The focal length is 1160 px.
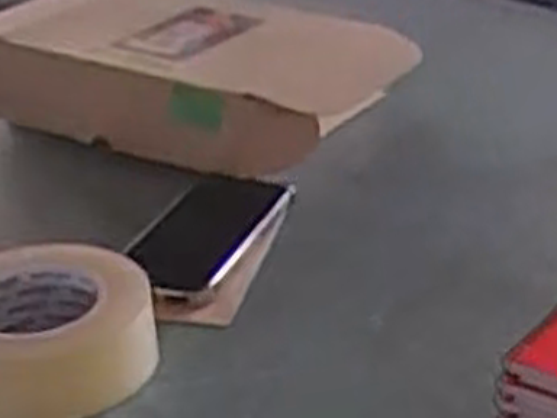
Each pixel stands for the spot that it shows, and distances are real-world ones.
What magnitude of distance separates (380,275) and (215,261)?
131mm

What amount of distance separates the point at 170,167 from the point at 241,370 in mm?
367

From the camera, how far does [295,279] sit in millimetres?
892

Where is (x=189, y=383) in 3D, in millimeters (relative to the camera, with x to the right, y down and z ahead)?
(-57, 116, 786)

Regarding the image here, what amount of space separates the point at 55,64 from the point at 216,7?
17.2 centimetres

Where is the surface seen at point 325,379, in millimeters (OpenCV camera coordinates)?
(31, 111, 763)

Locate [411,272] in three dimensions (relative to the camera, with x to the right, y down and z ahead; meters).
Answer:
(0.109, 0.052, 0.961)

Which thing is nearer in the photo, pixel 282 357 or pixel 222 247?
pixel 282 357

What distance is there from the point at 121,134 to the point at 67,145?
7.1 centimetres

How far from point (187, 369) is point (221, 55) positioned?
16.74 inches

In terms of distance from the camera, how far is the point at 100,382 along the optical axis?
30.90 inches

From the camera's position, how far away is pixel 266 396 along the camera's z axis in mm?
749

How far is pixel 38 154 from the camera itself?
1.184 m

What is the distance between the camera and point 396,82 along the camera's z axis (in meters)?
1.138

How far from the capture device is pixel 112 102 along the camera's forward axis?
113.2 cm

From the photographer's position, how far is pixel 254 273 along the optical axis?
897 millimetres

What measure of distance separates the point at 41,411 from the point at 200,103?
1.218 feet

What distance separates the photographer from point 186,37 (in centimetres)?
123.2

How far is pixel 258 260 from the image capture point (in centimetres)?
90.5
